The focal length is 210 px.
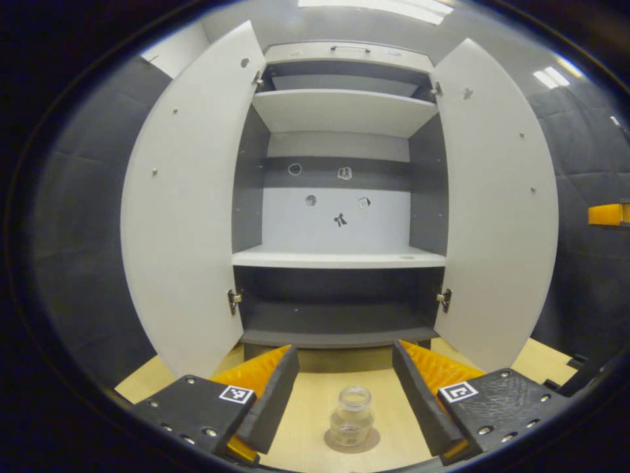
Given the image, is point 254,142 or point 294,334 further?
point 254,142

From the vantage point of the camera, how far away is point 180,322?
0.234 metres

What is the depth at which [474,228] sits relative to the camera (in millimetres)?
314

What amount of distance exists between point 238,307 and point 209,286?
147mm

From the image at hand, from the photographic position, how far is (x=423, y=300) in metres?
0.518

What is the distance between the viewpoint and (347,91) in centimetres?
40.8

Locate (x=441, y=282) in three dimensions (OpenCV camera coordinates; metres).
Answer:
(0.303, 0.127, 0.430)

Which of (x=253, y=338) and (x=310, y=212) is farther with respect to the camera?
(x=310, y=212)

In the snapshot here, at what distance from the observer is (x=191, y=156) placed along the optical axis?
0.881ft

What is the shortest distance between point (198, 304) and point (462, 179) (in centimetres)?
56.9

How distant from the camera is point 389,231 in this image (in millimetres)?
703

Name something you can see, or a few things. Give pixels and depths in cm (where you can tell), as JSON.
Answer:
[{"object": "small clear glass bottle", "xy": [352, 418]}, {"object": "cabinet shelves", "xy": [339, 112], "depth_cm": 51.6}, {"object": "white cabinet", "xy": [339, 257]}]

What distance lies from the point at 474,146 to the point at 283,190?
58.8 centimetres

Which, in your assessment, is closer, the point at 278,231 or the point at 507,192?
the point at 507,192

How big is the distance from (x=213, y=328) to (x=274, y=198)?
1.684ft

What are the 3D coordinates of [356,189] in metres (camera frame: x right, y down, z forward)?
(0.137, -0.184, 0.693)

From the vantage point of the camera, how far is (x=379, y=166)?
0.680 metres

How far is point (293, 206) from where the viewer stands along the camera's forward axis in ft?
2.323
